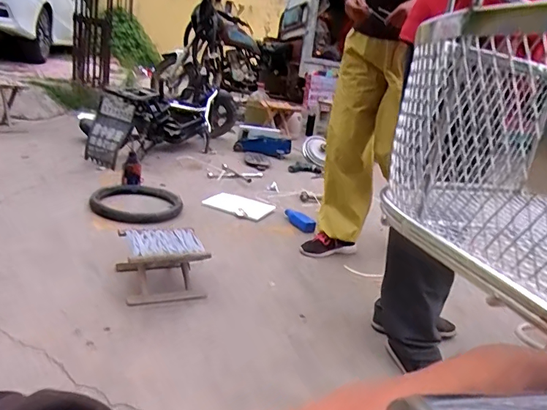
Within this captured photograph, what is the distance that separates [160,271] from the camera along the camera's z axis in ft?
4.940

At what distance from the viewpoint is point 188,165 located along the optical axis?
2.430m

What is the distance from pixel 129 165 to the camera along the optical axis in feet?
6.560

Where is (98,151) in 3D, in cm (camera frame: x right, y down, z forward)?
(-90.2, -27.7, 232.8)

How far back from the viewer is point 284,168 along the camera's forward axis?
109.18 inches

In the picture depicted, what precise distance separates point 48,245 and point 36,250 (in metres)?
0.042

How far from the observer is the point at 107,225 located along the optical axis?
1.657 metres

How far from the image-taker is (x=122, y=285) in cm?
131.9

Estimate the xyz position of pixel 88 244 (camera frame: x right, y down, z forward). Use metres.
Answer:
(-0.649, 0.137, 1.582)

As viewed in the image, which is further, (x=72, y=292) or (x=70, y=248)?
(x=70, y=248)

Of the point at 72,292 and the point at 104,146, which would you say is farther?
the point at 104,146

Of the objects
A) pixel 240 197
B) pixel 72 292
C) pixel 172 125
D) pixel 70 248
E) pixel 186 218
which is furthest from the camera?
pixel 172 125

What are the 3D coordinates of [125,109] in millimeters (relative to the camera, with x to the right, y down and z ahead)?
(-763, -492, 2329)

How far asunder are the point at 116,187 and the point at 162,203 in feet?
0.808

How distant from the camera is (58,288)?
48.80 inches

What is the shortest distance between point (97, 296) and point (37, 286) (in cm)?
15.8

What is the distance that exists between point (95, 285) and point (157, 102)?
4.608 ft

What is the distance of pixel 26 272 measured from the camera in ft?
4.234

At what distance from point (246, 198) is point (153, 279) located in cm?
83.0

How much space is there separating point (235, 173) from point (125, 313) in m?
1.312

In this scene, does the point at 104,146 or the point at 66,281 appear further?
the point at 104,146

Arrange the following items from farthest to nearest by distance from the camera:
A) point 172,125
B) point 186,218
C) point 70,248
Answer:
point 172,125 → point 186,218 → point 70,248

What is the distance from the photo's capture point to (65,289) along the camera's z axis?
49.29 inches
